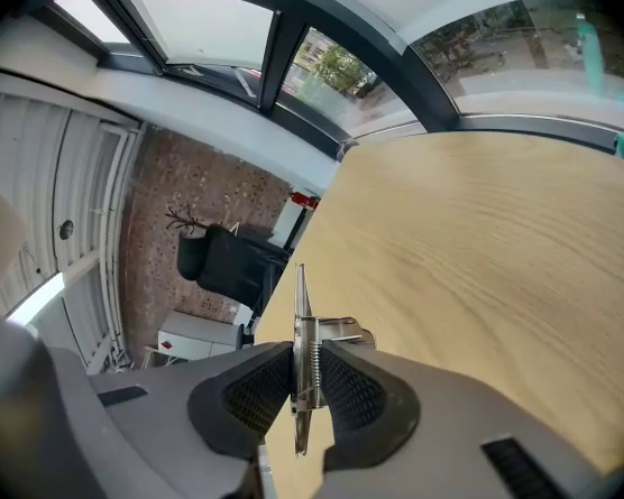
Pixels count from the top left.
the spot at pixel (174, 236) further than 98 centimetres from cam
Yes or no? yes
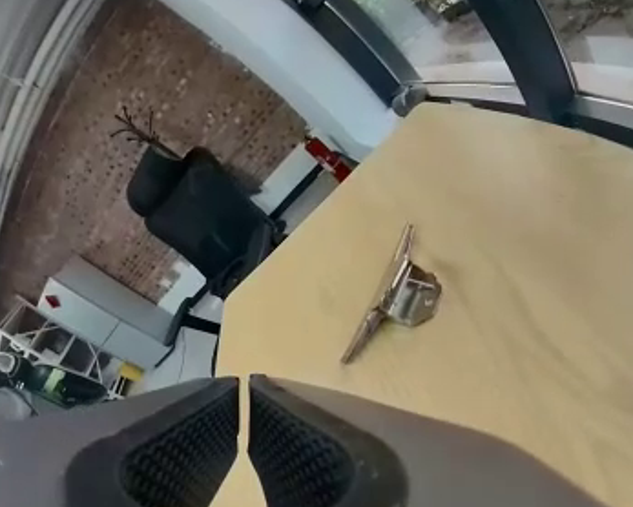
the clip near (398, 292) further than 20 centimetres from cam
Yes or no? yes
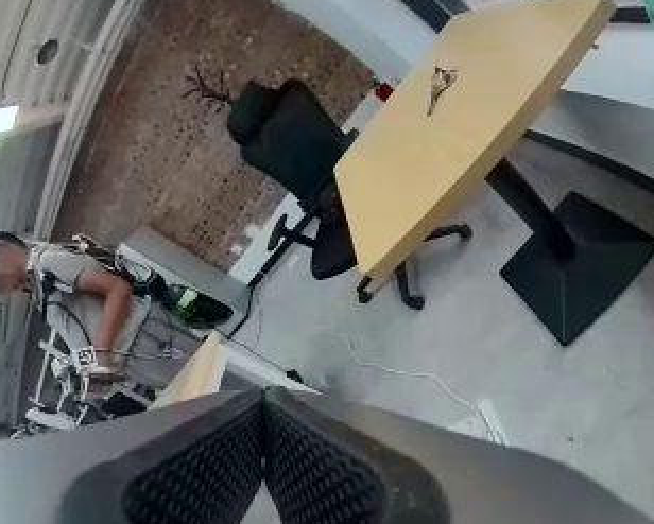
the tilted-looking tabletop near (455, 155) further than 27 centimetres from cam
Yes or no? yes
